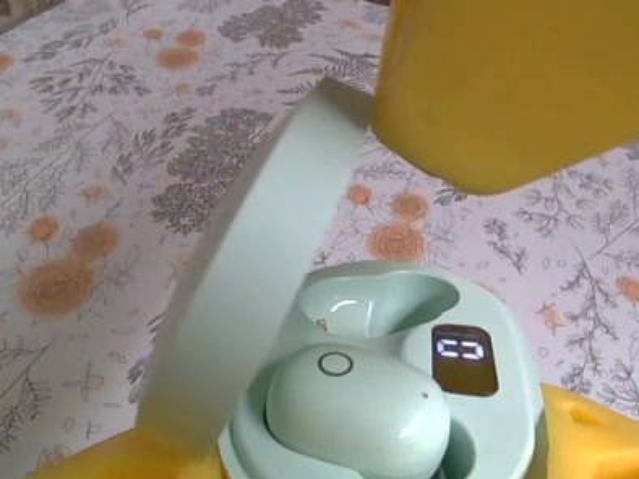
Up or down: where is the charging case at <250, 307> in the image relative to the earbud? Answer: up
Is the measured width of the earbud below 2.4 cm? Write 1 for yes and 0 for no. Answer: 1
